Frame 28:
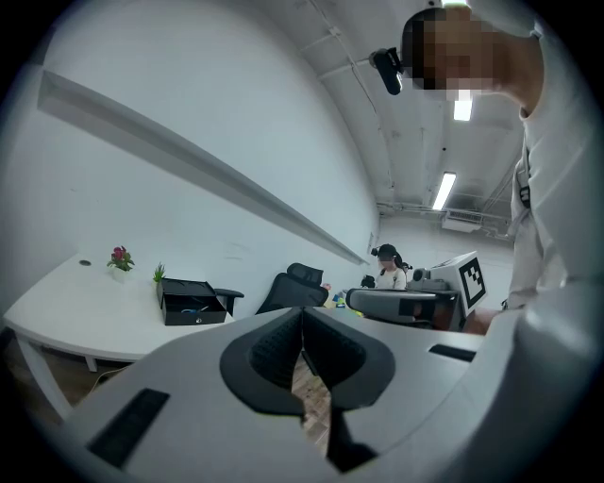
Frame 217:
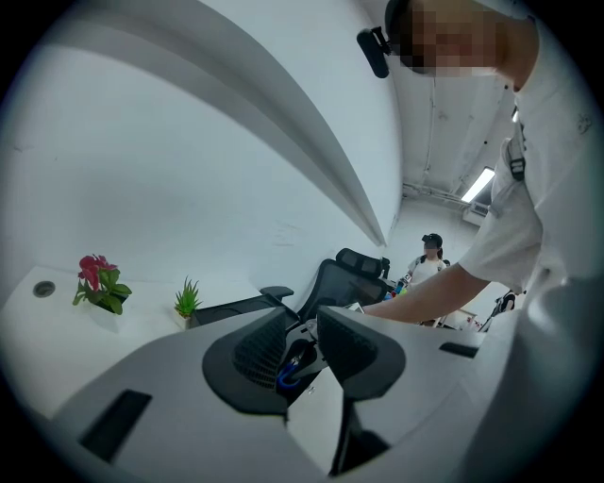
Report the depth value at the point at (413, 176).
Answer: 8.6 feet
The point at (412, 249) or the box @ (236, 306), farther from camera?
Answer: The point at (412, 249)
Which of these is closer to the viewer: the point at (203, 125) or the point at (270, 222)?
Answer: The point at (203, 125)
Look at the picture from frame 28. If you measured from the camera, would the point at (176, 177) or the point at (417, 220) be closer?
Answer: The point at (176, 177)
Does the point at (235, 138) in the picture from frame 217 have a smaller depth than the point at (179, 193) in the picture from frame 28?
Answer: Yes
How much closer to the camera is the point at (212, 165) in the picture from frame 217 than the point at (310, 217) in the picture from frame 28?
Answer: 3.2 feet
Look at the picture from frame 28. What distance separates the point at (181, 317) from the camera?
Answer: 1.2 feet
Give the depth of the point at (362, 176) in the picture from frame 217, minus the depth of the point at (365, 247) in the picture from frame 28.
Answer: -7.7 feet
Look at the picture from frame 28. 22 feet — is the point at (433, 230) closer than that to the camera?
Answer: Yes
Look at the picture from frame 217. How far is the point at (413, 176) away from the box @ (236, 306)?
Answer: 13.0 feet
